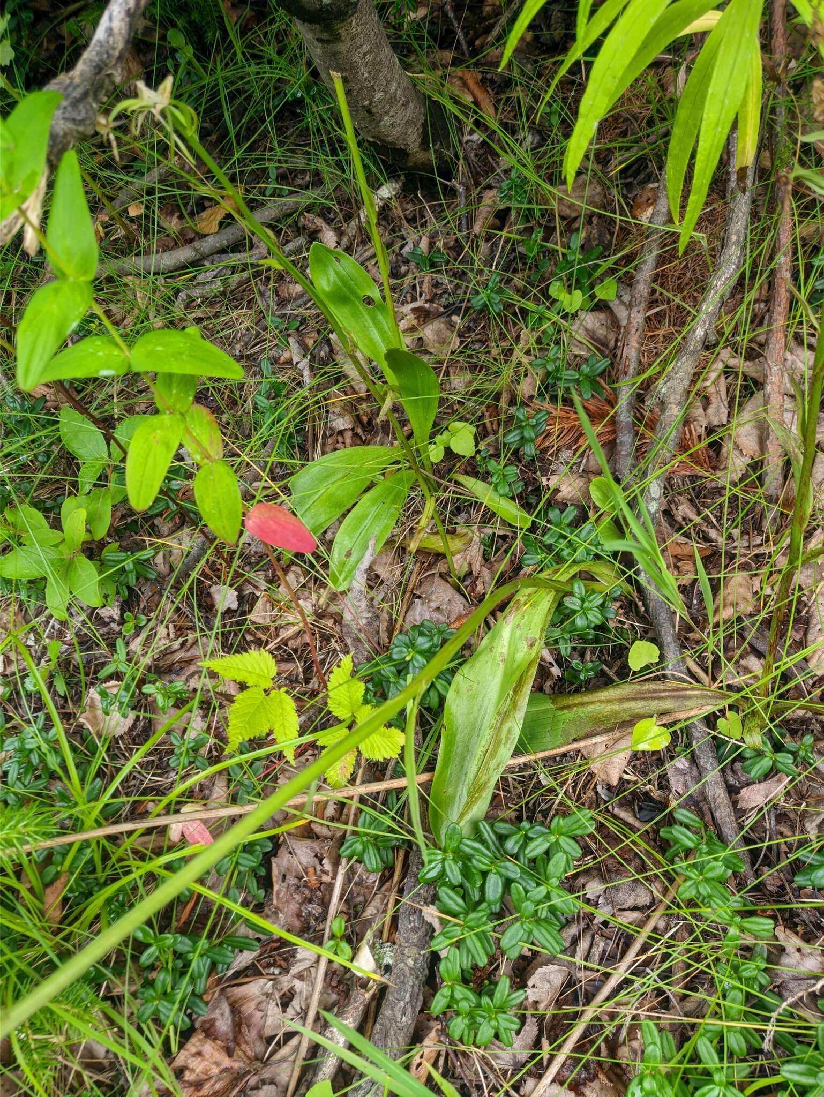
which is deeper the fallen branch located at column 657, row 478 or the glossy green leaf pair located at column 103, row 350 That would be the fallen branch.
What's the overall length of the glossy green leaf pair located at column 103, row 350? 92 mm or so.
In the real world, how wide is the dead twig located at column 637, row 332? Best guess: 11 mm.
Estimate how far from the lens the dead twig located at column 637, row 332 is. The dead twig located at column 637, row 332 sits about 528 mm away.
